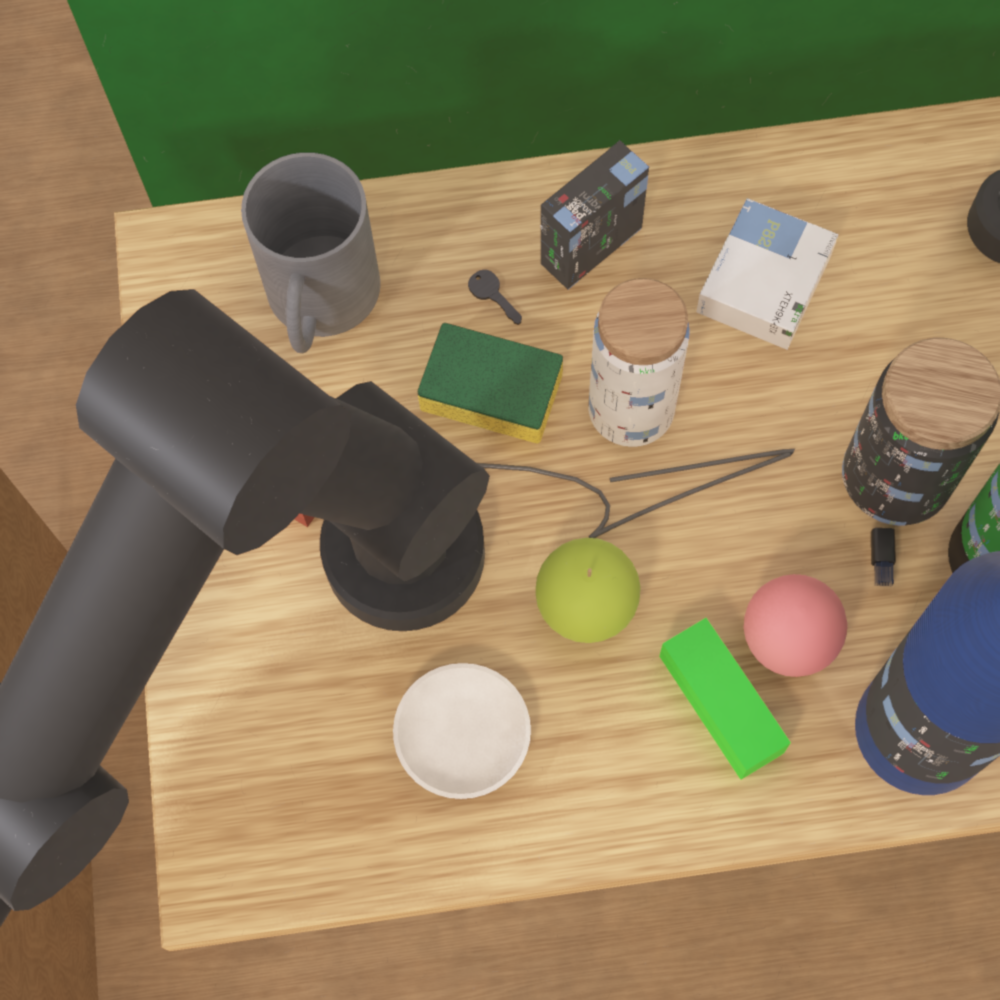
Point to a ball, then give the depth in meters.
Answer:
(795,625), 1.056 meters

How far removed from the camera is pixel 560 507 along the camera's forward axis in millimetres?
1157

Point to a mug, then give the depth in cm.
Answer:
(306, 225), 121.5 cm

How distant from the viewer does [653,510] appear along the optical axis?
1.153 metres

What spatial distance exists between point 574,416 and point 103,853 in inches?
36.50

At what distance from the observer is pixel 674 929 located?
1.789m

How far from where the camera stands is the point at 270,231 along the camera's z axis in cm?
118.9

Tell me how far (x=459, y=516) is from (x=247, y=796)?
0.242 metres

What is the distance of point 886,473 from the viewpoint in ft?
3.528

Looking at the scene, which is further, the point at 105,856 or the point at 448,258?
the point at 105,856

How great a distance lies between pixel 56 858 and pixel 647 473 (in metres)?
0.484

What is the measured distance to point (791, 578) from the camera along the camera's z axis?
107.8 cm

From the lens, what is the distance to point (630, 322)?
1045 millimetres

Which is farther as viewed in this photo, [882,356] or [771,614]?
[882,356]

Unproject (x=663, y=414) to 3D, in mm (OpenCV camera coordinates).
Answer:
(111, -58, 1129)

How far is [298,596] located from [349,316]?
206 millimetres

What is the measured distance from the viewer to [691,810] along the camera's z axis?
1.081m

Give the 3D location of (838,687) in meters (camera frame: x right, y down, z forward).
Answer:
(0.225, 0.125, 1.108)

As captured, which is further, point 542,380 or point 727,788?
point 542,380
